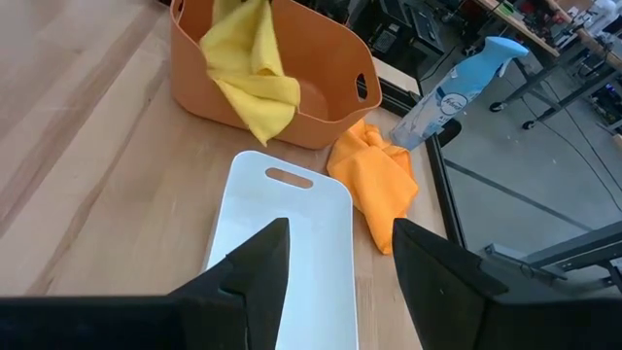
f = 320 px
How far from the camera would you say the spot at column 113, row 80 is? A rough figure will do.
Somewhere near 15 inches.
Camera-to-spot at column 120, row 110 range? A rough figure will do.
Depth: 14 inches.
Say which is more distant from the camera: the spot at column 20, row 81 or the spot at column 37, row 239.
I think the spot at column 20, row 81.
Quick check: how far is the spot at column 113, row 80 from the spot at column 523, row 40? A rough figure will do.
It's about 148 inches.
